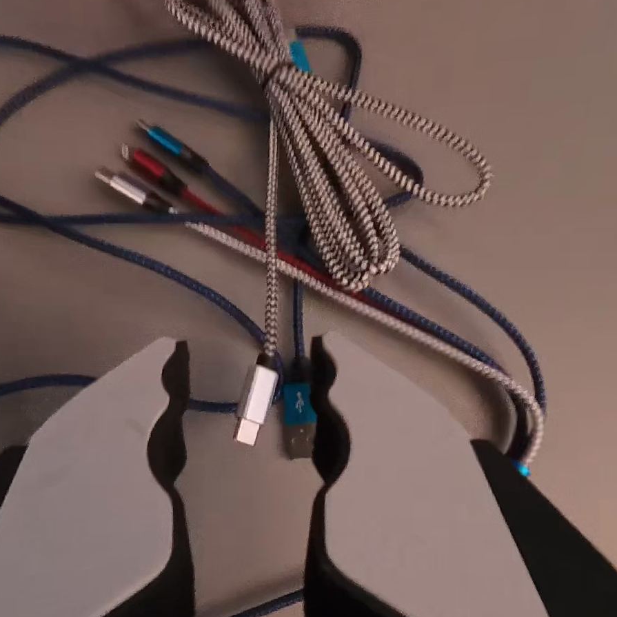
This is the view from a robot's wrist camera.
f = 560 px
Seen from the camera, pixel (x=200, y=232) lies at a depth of 8.0 inches.
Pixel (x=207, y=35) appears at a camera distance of 8.1 inches.
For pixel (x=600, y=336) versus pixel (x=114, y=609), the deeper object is pixel (x=600, y=336).
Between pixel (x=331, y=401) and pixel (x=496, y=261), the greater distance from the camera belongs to pixel (x=496, y=261).
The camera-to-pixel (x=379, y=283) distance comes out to 8.4 inches.
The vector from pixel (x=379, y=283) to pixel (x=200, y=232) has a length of 2.7 inches.
